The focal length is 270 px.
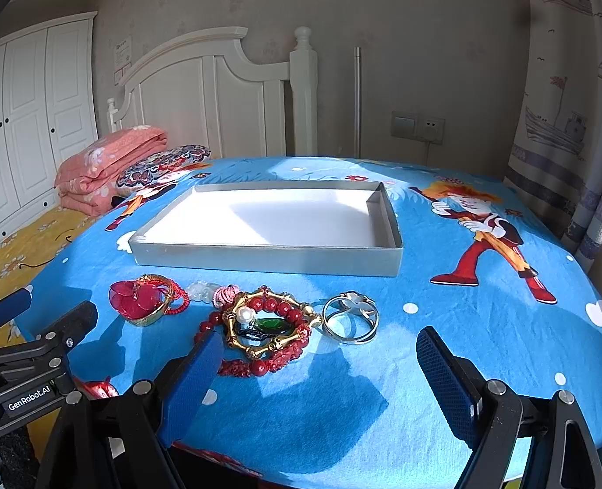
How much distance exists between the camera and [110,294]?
186 millimetres

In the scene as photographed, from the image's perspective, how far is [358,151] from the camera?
2.688 feet

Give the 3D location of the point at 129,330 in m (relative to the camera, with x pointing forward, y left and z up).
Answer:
(0.198, 0.155, -0.073)

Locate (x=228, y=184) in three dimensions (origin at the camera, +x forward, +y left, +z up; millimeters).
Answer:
(398, 112, 92)

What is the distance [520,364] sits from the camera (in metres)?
0.138

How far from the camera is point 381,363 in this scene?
16.3 centimetres

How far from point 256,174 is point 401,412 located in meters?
0.482

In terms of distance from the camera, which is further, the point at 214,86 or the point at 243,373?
the point at 214,86

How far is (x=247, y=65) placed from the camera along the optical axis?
33.87 inches

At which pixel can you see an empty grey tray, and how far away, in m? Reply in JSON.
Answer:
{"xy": [266, 259], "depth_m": 0.246}

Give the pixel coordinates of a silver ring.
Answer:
(352, 318)

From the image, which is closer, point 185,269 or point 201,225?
point 185,269

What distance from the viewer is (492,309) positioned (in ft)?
0.620

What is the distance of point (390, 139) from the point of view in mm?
825

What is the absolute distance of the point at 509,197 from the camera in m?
0.417

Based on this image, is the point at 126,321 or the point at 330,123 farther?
the point at 330,123

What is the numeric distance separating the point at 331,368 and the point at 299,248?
0.107m

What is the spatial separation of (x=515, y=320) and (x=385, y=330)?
0.124 meters

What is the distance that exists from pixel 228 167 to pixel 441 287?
497 millimetres
